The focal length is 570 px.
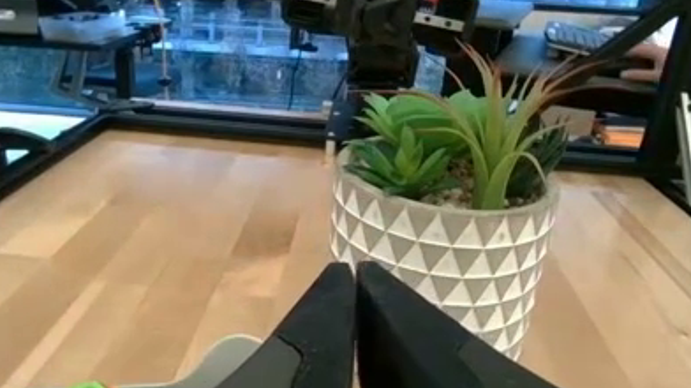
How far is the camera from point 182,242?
0.491 meters

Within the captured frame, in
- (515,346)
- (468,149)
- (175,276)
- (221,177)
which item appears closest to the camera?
(468,149)

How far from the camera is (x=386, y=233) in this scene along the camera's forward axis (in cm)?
30.6

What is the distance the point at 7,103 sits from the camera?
11.158 ft

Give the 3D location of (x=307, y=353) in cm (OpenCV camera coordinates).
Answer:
(-0.5, 1.9, 6.9)

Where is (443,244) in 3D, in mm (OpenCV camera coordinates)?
(49, 25, 297)

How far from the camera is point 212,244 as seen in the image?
49.3 centimetres

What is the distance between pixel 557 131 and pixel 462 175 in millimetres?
66

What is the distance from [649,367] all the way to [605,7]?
3.683m

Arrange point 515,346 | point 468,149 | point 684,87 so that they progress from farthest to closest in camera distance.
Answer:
1. point 684,87
2. point 515,346
3. point 468,149

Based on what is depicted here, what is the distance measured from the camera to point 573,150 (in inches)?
31.87

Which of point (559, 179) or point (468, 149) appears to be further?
point (559, 179)

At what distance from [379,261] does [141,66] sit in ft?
8.354

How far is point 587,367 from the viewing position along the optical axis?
390mm

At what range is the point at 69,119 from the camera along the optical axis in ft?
10.846

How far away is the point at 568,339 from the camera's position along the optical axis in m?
0.418

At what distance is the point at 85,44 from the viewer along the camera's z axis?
1.920 m

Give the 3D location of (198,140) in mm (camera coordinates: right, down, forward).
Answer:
(-200, -73, 756)

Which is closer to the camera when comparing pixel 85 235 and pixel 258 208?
pixel 85 235

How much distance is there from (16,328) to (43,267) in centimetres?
8.2

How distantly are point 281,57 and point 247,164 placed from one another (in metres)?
2.900

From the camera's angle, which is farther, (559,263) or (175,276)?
(559,263)

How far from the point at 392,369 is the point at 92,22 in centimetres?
223.5
